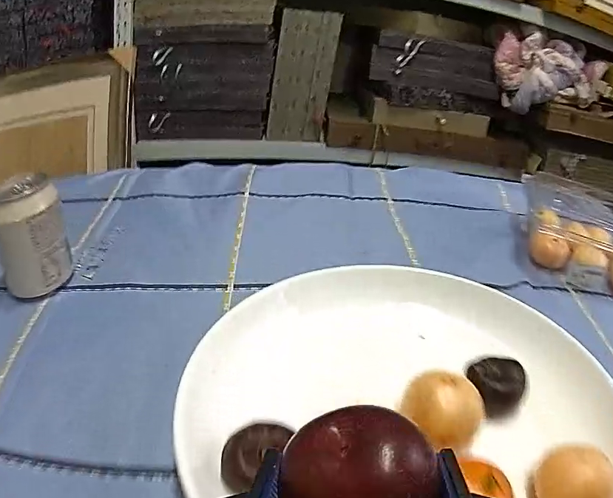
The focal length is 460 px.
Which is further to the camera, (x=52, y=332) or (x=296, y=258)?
(x=296, y=258)

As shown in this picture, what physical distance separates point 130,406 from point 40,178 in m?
0.20

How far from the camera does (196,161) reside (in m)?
1.33

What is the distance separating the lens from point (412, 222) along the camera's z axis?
1.540 ft

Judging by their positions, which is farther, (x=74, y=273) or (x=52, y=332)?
(x=74, y=273)

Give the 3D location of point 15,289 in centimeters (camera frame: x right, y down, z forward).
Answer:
(-24.3, 1.9, 32.3)

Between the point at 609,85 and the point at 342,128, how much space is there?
831mm

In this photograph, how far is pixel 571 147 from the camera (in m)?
1.21

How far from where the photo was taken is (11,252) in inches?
12.01

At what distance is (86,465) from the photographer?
20.7cm

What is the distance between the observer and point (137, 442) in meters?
0.22

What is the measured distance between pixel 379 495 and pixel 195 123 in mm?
1305

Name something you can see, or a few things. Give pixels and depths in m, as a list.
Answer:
- white plate [359,315]: 0.307 m
- silver can [32,236]: 0.307 m
- dark red plum [359,482]: 0.089 m
- blue checked tablecloth [26,403]: 0.240 m

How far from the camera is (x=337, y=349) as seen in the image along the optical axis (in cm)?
28.6

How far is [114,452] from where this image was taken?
0.710 ft

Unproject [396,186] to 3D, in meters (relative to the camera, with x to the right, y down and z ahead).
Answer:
(0.106, -0.077, 0.540)

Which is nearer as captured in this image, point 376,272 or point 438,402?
point 438,402

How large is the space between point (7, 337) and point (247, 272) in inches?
8.02
